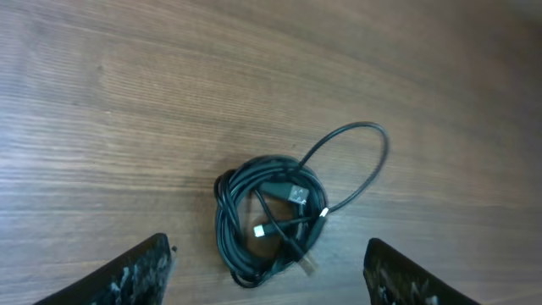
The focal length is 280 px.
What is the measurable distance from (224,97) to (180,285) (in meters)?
0.144

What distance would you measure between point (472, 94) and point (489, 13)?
20.1 cm

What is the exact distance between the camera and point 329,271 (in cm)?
24.3

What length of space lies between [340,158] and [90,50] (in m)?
0.223

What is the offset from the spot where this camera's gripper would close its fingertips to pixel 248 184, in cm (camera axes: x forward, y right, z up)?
(10.4, -1.6, 1.1)

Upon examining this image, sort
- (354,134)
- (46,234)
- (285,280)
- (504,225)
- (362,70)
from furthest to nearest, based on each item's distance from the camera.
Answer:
(504,225) > (362,70) > (354,134) > (285,280) > (46,234)

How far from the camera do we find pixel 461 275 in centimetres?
32.9

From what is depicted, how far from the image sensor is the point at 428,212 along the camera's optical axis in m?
0.319

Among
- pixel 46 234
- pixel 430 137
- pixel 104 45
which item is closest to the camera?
pixel 46 234

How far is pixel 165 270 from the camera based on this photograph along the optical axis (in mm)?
96

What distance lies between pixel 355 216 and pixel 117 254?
203mm

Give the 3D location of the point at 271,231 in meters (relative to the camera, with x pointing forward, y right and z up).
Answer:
(0.213, 0.000, -0.061)

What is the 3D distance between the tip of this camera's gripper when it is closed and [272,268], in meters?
0.112

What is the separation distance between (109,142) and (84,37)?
74 mm

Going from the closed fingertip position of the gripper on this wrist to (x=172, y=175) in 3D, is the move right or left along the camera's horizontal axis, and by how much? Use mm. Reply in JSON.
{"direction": "left", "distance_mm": 70}

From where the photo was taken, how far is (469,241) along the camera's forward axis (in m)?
0.348

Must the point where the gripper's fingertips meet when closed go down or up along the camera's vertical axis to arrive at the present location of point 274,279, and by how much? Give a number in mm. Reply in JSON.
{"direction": "down", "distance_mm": 67}

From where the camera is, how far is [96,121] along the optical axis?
17.9cm

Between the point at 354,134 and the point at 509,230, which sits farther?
the point at 509,230

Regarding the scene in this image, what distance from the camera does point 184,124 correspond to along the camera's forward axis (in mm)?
206

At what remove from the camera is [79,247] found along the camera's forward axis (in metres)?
0.164

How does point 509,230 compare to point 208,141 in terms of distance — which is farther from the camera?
point 509,230

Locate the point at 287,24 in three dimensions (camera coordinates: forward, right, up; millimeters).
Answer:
(269, 16, 127)

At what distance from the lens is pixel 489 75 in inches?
17.72

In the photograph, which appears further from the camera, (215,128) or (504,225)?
(504,225)

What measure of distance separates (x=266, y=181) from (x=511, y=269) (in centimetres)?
40.7

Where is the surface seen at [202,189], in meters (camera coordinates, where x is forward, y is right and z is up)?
(0.204, -0.051, -0.027)
